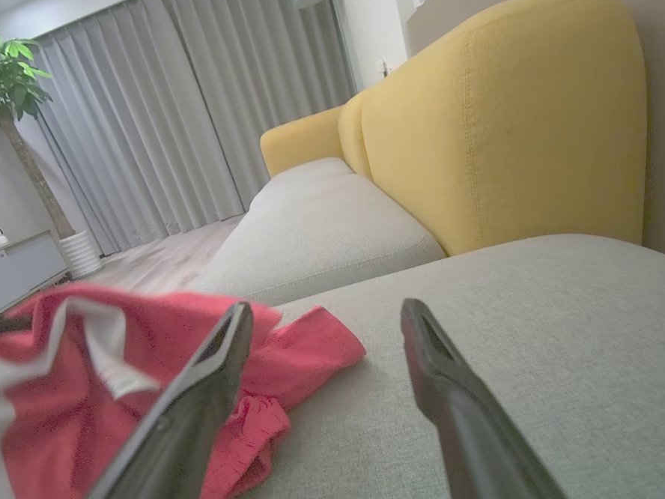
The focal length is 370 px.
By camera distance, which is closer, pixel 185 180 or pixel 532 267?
pixel 532 267

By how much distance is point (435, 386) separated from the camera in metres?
0.08

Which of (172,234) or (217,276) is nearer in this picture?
(217,276)

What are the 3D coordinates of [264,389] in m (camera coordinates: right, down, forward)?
(-0.052, 0.106, 0.271)

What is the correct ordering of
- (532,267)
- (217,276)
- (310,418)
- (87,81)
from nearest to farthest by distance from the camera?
1. (310,418)
2. (532,267)
3. (217,276)
4. (87,81)

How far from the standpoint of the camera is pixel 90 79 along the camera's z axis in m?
3.53

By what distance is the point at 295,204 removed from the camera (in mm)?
1281

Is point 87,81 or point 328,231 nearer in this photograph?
point 328,231

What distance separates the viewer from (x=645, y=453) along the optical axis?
196mm

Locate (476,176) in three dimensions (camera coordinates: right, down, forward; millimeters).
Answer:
(234, -118, 620)

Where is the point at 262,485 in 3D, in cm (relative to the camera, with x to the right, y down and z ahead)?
(-4.7, 15.8, 23.2)

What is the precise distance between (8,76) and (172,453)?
3.90 meters

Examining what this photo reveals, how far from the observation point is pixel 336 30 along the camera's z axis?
3.62m

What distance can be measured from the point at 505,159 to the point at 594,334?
1.221ft

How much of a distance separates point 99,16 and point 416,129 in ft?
12.90

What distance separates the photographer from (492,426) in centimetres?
6.9

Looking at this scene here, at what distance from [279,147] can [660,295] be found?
2.89m

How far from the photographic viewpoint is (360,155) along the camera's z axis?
5.963 feet

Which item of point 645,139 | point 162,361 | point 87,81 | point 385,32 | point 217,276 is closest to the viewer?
point 162,361

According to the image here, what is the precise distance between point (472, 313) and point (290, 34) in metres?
3.87

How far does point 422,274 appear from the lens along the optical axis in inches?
19.56

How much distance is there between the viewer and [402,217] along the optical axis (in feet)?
2.85

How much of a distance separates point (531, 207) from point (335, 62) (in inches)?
139.40
